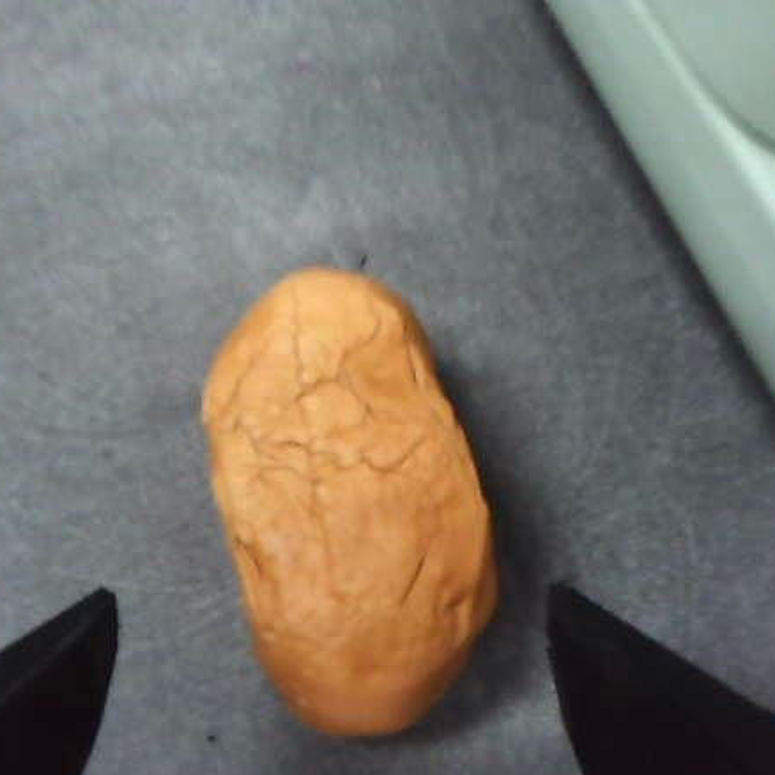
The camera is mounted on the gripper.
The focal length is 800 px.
**Grasp planning: width of the orange-brown crusty oval potato? Roughly is fine.**
It measures about 5 cm.

**If I drew a straight line from the grey desk near (16, 268) to the orange-brown crusty oval potato near (347, 496), how long would it be? Roughly is fine.**
~12 cm

**I'd like the real length of the orange-brown crusty oval potato, please. Roughly is fine.**
Around 9 cm long.

